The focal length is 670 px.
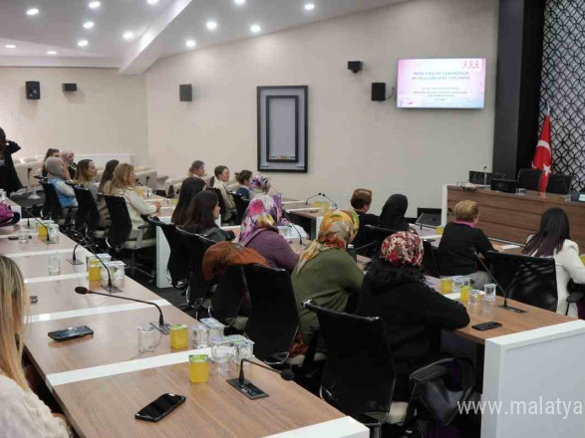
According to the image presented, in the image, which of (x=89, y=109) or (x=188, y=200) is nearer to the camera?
(x=188, y=200)

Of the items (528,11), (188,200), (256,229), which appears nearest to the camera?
(256,229)

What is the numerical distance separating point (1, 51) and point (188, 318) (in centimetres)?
1249

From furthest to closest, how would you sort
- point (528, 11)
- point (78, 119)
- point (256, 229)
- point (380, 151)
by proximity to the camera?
1. point (78, 119)
2. point (380, 151)
3. point (528, 11)
4. point (256, 229)

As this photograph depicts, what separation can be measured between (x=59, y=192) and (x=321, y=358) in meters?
5.41

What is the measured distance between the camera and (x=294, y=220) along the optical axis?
7524mm

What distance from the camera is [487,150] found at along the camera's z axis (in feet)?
34.2

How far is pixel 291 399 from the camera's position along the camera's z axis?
2.36 meters

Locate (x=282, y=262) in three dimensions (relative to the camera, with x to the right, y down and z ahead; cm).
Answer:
(-6, 27, 418)

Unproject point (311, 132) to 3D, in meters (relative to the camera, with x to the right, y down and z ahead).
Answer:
(0.34, -1.55, 12.02)

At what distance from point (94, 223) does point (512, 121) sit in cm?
625

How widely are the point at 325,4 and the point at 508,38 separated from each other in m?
2.82

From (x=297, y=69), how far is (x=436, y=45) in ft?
8.59

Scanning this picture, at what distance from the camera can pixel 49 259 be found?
14.4 ft

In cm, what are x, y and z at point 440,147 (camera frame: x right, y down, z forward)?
(237, -114, 1071)

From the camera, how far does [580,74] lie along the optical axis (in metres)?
9.59

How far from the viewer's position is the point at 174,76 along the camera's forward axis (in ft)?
45.7

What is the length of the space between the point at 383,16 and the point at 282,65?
2141 mm

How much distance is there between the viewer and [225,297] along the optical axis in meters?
4.11

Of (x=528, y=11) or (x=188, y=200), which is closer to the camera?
(x=188, y=200)

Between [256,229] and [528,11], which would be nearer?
[256,229]

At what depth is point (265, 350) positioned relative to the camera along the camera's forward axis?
11.6 feet

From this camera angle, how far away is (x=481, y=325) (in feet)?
10.7
